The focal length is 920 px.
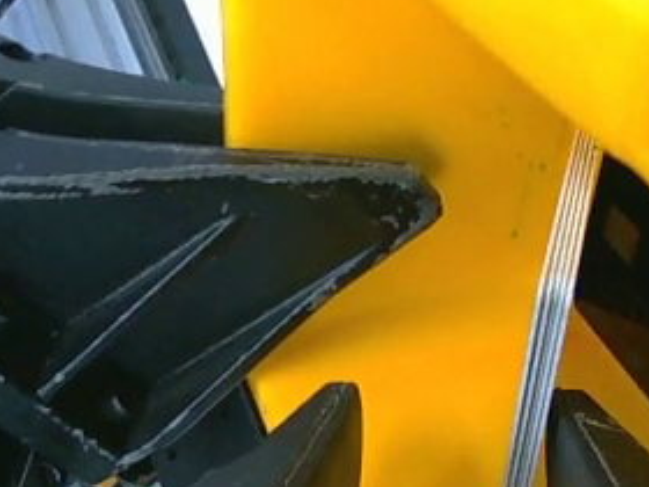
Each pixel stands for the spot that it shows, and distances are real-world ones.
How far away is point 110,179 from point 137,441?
5.3cm

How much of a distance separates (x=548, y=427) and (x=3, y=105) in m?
0.11

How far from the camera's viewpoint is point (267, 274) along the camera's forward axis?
17.3 centimetres

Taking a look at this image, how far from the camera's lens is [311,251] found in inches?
6.71

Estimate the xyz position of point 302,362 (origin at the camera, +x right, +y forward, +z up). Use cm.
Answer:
(-0.4, 18.4, -2.4)

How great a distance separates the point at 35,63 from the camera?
0.18 metres

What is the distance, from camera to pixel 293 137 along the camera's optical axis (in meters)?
0.17

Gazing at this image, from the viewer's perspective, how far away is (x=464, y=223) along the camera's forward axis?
0.18m

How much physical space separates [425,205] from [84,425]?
7.5cm

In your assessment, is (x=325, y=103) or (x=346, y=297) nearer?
(x=325, y=103)

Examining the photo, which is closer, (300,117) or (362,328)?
(300,117)

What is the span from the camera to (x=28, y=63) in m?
0.18

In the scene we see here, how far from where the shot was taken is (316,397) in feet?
0.46

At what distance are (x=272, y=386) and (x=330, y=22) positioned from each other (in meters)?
0.07

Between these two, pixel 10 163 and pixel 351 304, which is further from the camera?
pixel 351 304

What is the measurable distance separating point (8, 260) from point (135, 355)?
3.0 centimetres

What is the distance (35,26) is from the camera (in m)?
0.61

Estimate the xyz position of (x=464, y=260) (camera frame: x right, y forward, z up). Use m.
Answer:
(0.029, 0.189, -0.004)

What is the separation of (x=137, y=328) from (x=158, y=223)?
2.3 centimetres

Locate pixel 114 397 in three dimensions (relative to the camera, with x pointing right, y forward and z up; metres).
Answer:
(-0.040, 0.184, -0.030)

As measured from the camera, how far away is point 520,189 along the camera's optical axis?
0.18m
